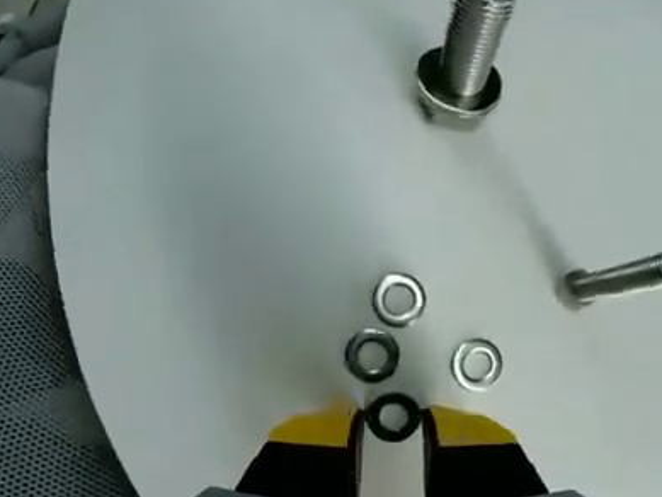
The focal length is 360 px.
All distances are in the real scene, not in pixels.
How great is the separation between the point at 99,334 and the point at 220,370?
6.8cm

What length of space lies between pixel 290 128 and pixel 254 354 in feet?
0.308

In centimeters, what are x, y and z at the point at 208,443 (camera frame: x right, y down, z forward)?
(-5.2, 7.8, 12.5)

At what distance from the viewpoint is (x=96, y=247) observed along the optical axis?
15.1 centimetres

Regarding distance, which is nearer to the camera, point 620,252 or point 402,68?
point 620,252

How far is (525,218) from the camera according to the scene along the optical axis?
0.128 metres

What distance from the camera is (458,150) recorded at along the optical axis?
0.137 meters

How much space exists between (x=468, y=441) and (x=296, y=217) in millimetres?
100

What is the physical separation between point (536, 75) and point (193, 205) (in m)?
0.172

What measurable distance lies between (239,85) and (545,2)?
187 mm

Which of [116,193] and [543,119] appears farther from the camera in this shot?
[116,193]

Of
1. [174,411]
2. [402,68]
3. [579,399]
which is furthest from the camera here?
[402,68]

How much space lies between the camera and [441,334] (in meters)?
0.123

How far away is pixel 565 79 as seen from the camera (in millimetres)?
139

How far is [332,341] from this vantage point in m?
0.128

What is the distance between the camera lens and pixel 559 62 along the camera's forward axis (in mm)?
142

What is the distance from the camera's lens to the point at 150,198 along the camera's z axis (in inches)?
5.98

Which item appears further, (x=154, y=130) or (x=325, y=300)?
(x=154, y=130)

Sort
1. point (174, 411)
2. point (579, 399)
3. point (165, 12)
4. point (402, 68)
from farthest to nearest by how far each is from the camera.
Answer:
point (165, 12) > point (402, 68) > point (174, 411) > point (579, 399)

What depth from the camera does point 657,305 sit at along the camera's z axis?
11.0 centimetres

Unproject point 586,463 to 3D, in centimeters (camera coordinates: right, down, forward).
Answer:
(10.3, 9.1, 10.2)

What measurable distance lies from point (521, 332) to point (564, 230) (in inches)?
1.82

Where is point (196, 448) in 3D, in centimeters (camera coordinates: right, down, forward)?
(-5.8, 8.1, 12.5)
